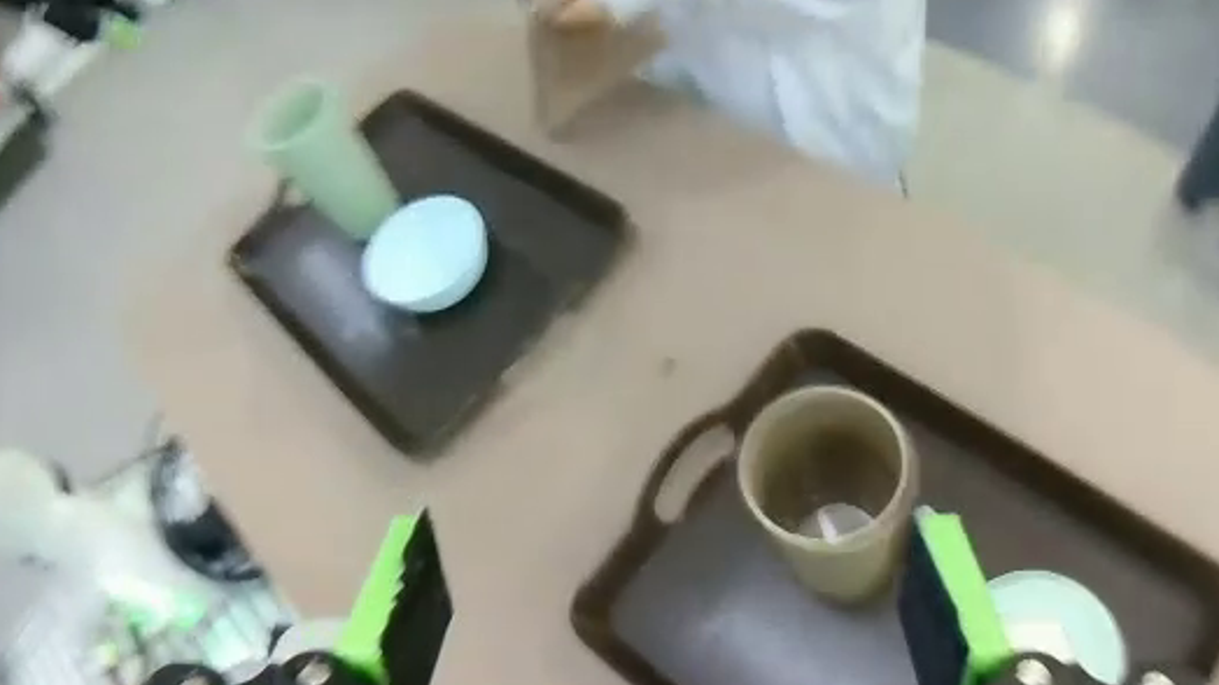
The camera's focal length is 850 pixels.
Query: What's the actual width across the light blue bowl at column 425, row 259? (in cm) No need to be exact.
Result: 12
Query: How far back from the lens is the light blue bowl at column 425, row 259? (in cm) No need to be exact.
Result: 78
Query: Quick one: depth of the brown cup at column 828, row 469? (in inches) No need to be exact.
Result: 21
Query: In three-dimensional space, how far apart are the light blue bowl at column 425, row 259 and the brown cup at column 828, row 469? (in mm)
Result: 431
